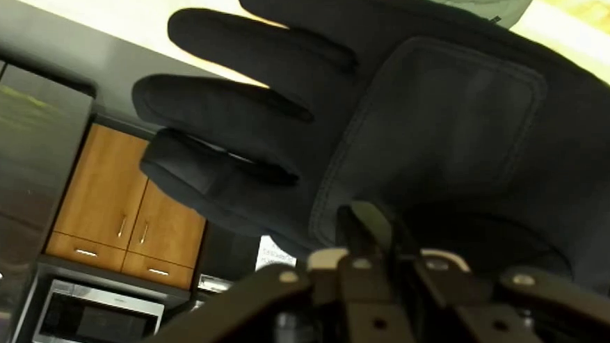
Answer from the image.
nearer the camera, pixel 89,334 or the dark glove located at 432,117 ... The dark glove located at 432,117.
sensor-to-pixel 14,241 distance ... 2.06 metres.
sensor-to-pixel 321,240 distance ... 0.19 metres.
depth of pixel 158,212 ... 2.62 metres.
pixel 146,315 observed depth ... 2.58 metres.
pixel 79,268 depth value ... 2.34 metres.
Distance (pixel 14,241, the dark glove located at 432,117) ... 2.29 metres.
